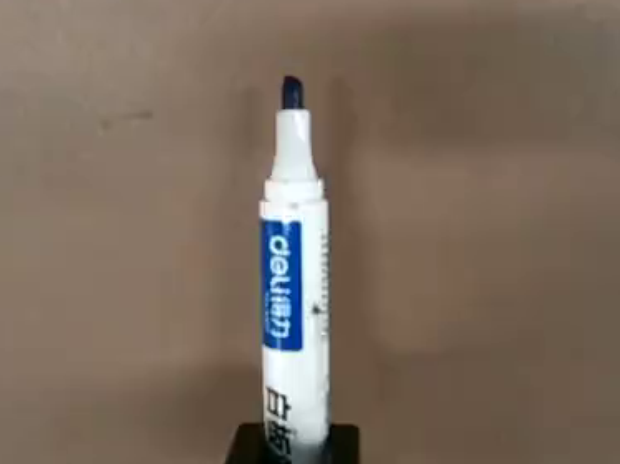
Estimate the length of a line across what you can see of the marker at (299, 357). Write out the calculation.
Actual size ≈ 1.3 cm
Endpoints: (262, 358), (327, 357)
Size in pixels = √((327 − 262)² + (358 − 357)²) = 65 px
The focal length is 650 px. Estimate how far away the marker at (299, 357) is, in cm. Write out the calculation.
Depth = focal length × actual size ÷ size in pixels = 650 × 1.3 ÷ 65 = 13.0 cm
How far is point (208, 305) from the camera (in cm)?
16.9
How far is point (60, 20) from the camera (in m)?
0.149
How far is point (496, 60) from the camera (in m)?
0.153
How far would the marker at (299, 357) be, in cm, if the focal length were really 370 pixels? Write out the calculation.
Depth = focal length × actual size ÷ size in pixels = 370 × 1.3 ÷ 65 = 7.4 cm
